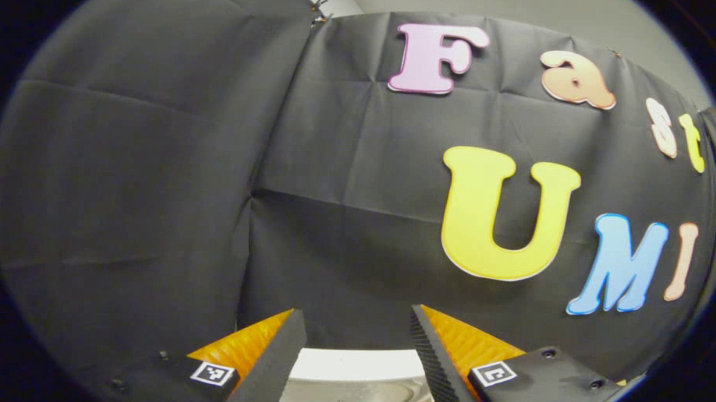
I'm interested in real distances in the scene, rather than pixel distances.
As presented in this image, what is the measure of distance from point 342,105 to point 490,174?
1.603 ft

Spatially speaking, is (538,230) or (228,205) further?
(228,205)

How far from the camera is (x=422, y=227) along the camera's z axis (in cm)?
56.9

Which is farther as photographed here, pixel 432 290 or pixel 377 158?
pixel 377 158

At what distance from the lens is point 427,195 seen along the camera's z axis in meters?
0.576

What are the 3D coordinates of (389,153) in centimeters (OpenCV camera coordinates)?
(8.2, -13.9, 63.1)

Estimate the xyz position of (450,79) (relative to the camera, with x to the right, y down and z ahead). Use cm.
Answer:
(26.9, -40.3, 60.9)

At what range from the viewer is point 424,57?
642mm

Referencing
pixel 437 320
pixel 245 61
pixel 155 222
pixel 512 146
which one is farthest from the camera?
pixel 245 61

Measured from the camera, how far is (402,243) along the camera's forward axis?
582 mm

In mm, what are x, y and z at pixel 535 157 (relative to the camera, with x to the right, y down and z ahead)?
(437, -120, 493)

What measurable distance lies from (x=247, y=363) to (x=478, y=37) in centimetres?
95.0

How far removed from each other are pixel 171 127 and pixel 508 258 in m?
0.864

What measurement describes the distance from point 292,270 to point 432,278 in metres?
0.390

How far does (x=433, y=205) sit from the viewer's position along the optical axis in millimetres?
569

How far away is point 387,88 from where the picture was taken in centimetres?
67.6

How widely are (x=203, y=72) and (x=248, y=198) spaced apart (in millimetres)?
448

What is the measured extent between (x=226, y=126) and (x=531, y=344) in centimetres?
108.8

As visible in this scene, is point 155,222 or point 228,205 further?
point 228,205

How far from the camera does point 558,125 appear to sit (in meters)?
0.468

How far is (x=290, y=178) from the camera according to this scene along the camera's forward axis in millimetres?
701

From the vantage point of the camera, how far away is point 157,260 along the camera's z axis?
44.8 cm

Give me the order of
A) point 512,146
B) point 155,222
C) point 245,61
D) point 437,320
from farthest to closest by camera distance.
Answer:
point 245,61, point 512,146, point 155,222, point 437,320
